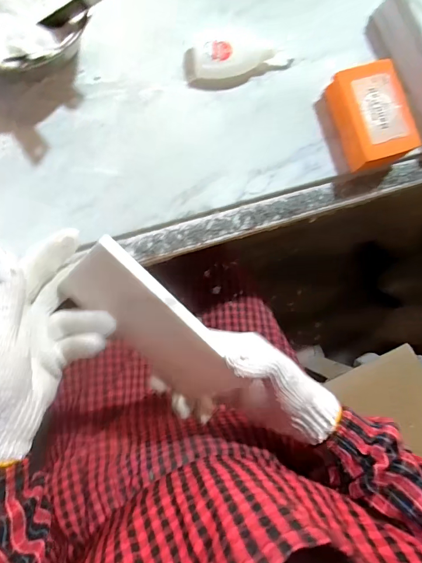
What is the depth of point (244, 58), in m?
0.340
